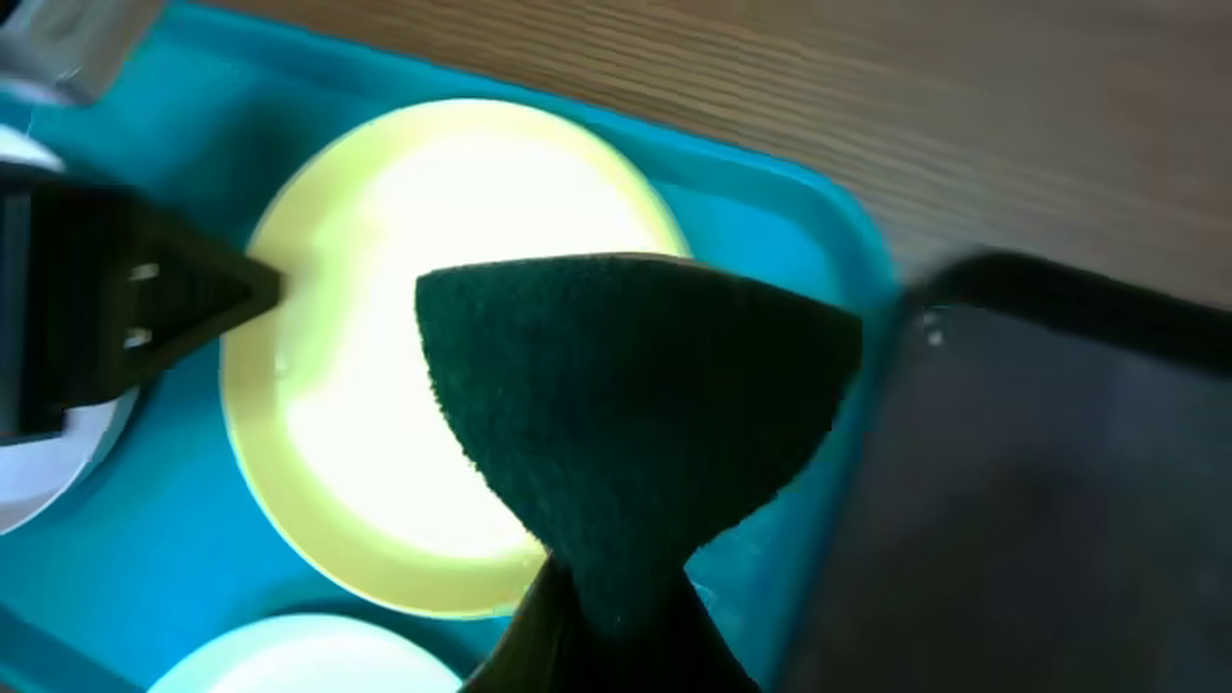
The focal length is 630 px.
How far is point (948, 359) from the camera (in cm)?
20.6
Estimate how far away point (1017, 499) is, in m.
0.199
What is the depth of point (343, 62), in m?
0.255
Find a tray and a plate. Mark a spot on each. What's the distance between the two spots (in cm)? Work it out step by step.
Tray: at (160, 566), depth ≈ 26.8 cm
Plate: at (468, 181), depth ≈ 23.5 cm
Gap across the image ≈ 21.2 cm
Depth gap = 26.8 − 23.5 = 3.3 cm
Straight-line distance = √(gap across the image² + depth gap²) = √(21.2² + 3.3²) = 21.5 cm
